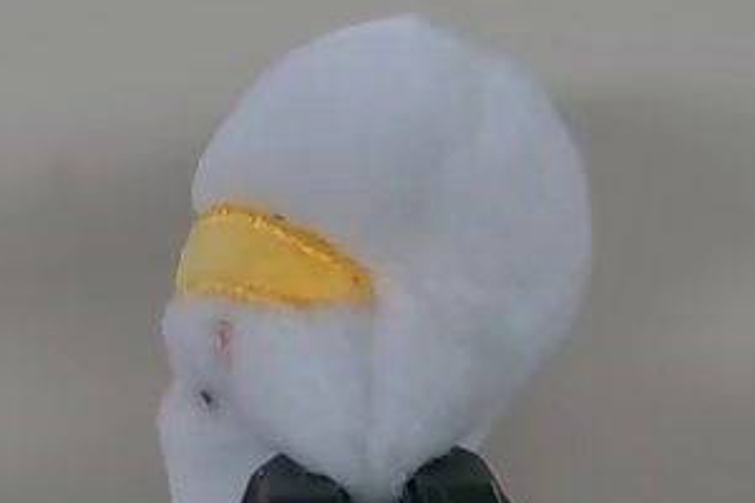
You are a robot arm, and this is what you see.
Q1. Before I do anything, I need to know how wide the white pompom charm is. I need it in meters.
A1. Around 0.043 m

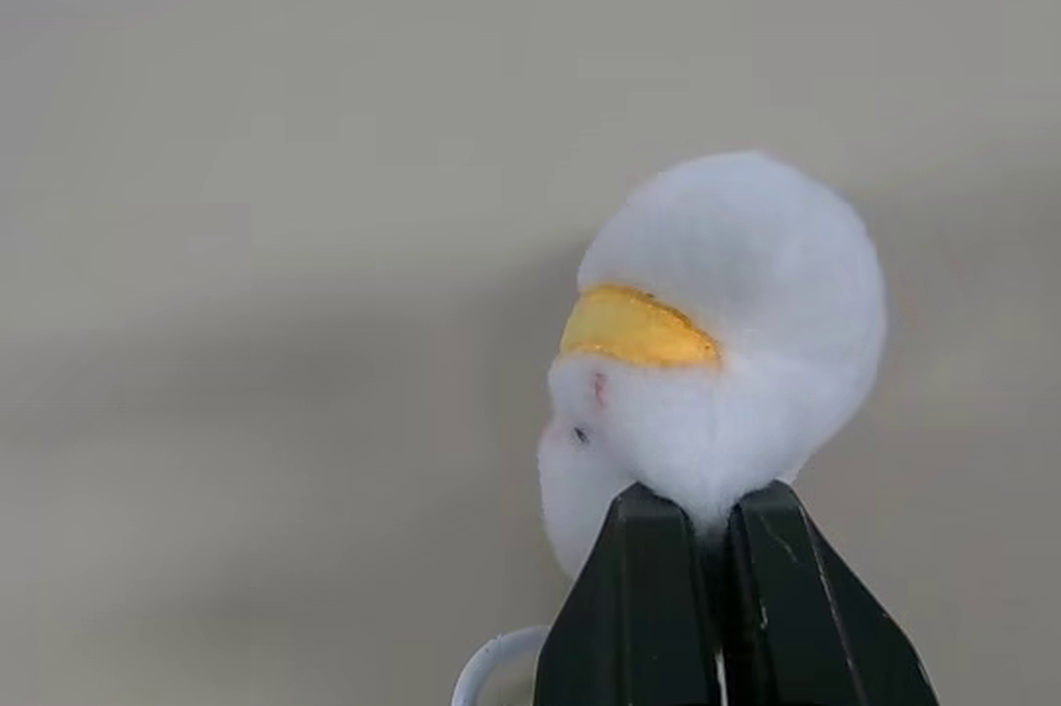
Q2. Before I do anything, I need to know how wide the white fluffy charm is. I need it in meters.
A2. Around 0.043 m

